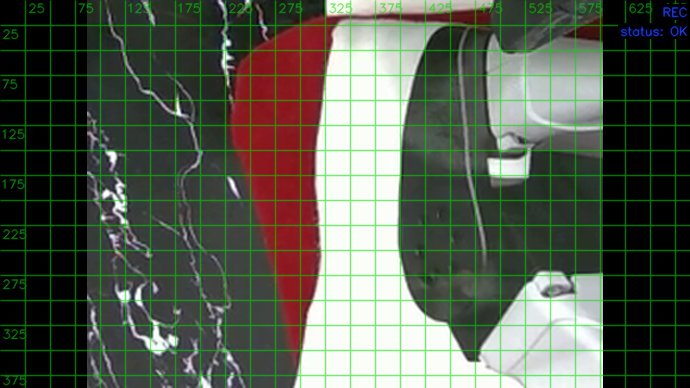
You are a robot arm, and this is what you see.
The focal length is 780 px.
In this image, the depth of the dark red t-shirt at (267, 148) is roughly 0.224 m.
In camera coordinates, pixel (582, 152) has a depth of 0.160 m.
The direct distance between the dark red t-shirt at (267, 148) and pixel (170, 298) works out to 0.187 m.
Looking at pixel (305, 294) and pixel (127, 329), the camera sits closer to pixel (305, 294).
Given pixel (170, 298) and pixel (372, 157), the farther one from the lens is pixel (170, 298).
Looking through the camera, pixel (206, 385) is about 0.404 m away.
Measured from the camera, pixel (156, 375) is 0.419 m away.
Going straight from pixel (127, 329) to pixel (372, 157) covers 0.272 m.
